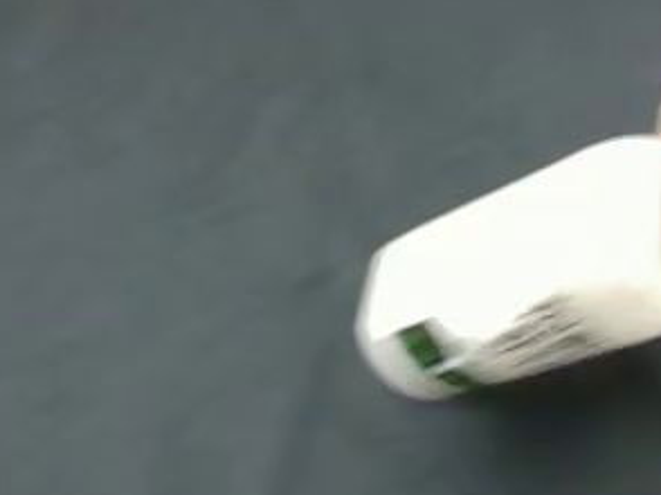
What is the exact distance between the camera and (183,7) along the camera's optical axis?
450 mm

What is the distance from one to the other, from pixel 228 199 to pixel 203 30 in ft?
0.188

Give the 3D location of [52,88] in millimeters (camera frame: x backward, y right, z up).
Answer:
(-416, -82, 47)

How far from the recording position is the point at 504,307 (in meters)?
0.349

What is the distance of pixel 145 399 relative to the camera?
406 millimetres

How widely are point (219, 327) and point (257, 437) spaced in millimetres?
36

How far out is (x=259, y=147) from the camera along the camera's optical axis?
0.451 metres

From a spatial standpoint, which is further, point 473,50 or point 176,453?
point 473,50

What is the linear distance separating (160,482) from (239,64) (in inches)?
5.57

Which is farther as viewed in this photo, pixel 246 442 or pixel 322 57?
pixel 322 57

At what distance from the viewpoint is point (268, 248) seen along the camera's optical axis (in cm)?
44.3

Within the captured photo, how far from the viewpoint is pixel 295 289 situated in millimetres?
444

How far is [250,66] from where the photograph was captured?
0.459 metres

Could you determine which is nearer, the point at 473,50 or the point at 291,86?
the point at 291,86

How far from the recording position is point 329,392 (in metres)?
0.441

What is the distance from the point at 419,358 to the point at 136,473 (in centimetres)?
8.9

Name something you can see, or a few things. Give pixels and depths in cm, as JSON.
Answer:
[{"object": "bottle", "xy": [533, 280], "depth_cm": 33.9}]

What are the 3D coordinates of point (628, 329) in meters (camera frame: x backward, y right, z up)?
(-0.339, 0.075, -0.021)
